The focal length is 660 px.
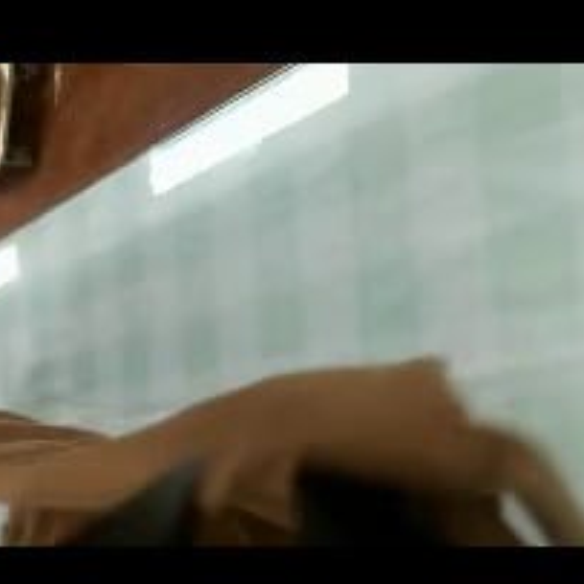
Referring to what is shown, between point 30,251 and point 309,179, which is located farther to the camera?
point 30,251

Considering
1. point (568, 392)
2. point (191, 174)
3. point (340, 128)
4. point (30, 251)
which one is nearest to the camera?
point (568, 392)

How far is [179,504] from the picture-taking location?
148 millimetres

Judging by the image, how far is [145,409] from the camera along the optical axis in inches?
18.43

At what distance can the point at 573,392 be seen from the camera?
27.7cm

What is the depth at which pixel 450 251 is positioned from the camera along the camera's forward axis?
319mm

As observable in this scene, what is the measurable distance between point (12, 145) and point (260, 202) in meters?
0.345

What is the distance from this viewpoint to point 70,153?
22.52 inches

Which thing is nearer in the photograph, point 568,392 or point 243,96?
point 568,392

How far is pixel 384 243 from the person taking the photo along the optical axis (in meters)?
0.344

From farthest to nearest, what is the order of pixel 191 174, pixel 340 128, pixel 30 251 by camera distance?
pixel 30 251 → pixel 191 174 → pixel 340 128

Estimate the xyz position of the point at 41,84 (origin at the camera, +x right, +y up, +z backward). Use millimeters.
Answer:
(-233, 193, -616)

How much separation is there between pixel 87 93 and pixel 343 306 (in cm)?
33.6

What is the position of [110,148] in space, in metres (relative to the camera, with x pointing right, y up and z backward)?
(-0.146, 0.116, -0.531)

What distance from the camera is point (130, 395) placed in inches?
18.98

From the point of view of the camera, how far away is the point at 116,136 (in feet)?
1.729

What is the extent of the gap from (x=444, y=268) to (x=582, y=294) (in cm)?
6.3

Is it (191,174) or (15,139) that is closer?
(191,174)

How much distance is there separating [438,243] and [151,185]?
0.241 m

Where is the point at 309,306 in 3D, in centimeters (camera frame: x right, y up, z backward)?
(1.0, -0.8, -37.3)

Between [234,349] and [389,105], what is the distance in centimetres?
16.7

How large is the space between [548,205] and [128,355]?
313 mm

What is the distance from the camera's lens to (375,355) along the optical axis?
0.341 m
